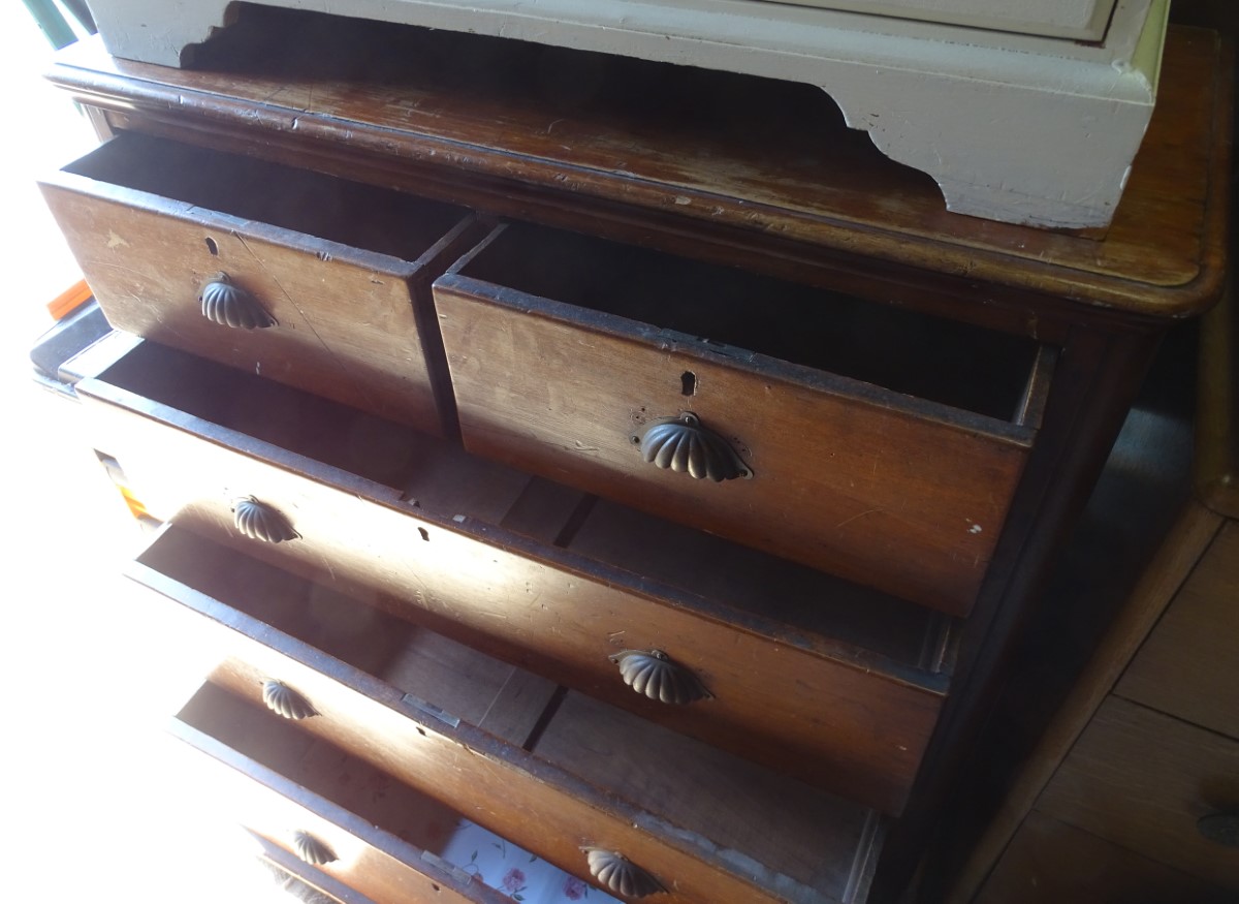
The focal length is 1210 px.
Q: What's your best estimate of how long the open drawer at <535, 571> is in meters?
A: about 0.862 m
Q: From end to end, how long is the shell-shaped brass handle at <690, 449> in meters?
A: about 0.097 m
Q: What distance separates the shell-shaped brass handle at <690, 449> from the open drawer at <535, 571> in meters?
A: about 0.212 m
